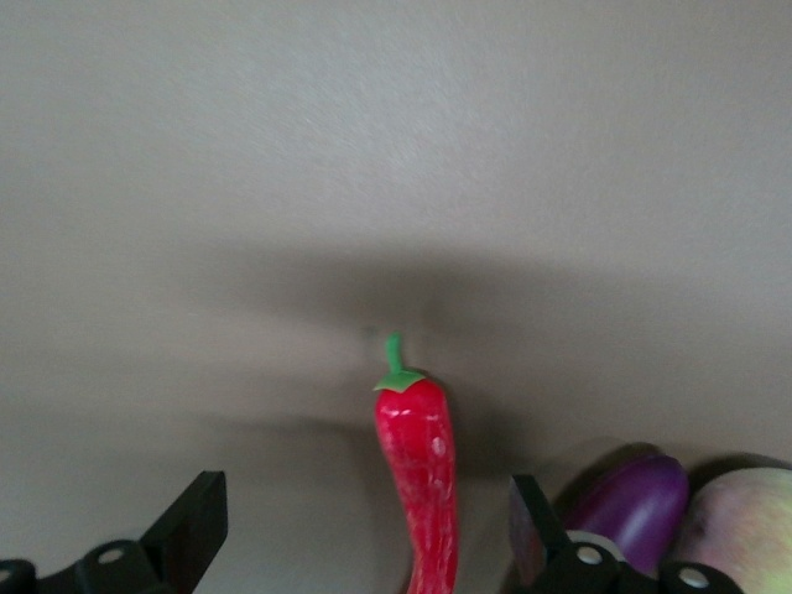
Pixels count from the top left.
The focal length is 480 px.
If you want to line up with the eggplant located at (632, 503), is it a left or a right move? right
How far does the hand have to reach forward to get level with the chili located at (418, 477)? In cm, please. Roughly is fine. roughly 4 cm
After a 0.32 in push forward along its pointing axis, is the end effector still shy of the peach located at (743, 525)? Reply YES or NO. YES
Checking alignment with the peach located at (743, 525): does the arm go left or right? right
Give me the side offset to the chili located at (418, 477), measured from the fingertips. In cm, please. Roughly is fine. 2 cm to the right
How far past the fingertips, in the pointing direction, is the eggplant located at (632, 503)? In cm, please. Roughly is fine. roughly 4 cm
